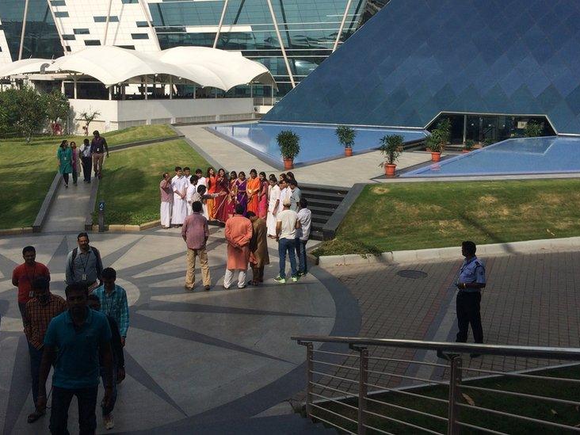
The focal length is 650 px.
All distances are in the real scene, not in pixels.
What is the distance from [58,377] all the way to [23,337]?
13.5 ft

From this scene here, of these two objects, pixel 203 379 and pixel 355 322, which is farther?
pixel 355 322

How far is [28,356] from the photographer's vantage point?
8042 mm

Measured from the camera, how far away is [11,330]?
8.89 metres

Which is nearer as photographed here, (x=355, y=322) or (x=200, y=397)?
(x=200, y=397)

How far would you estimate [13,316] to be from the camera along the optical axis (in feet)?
31.1

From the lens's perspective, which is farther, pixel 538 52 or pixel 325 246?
pixel 538 52

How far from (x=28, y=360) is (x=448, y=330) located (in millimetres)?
5593

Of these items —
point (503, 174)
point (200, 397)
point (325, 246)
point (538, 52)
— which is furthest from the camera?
point (538, 52)

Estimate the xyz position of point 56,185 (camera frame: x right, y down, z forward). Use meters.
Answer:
(-7.36, -1.03, 20.12)

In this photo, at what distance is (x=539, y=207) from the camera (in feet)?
53.0

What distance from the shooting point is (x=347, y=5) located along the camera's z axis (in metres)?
54.6

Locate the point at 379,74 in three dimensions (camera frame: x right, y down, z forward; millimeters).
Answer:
(4811, -7765, 35326)

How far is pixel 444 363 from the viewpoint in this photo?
25.4 feet

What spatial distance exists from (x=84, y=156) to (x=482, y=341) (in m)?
15.3

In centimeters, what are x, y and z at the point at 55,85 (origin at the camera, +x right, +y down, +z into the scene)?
(-1942, -1094, 5271)

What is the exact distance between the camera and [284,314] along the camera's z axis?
32.1 ft

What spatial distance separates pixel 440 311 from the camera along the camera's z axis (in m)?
9.92

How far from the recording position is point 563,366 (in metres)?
7.49

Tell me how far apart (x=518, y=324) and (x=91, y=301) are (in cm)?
604

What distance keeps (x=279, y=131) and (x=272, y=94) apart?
80.9ft

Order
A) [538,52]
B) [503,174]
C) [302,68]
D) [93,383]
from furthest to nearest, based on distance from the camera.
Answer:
1. [302,68]
2. [538,52]
3. [503,174]
4. [93,383]

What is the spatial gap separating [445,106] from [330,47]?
25.3 meters
